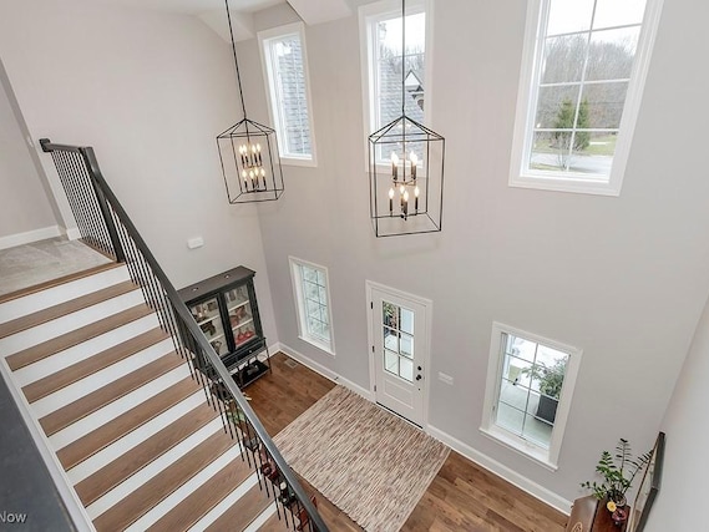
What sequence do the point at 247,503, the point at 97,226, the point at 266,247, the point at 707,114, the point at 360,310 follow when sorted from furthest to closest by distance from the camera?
the point at 266,247
the point at 360,310
the point at 97,226
the point at 247,503
the point at 707,114

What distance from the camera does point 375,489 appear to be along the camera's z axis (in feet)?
14.1

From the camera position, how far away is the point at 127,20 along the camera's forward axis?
4.08m

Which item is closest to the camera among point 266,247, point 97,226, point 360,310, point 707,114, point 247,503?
point 707,114

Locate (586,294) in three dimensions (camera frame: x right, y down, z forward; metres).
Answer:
(1.89, 0.23, 3.05)

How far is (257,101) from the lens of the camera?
4995 mm

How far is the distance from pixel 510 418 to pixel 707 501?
309 centimetres

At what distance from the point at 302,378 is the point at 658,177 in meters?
5.21

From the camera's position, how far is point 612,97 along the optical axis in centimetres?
263

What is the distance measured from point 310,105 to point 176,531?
4.15 m

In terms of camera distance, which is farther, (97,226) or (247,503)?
(97,226)

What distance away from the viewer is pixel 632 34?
243 cm

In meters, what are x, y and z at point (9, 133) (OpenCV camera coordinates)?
(-3.55, -1.36, 3.90)

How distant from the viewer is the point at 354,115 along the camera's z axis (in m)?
4.01

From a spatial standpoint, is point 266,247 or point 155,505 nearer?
point 155,505

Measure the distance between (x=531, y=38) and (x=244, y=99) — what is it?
375 centimetres

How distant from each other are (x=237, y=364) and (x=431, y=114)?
4.54 meters

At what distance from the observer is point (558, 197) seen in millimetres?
2945

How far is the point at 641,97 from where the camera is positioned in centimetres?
240

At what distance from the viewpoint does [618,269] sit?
2.84m

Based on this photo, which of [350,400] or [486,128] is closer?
[486,128]

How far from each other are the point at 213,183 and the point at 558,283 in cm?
443

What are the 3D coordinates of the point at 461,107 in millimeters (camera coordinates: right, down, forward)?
(921, -1358, 3226)
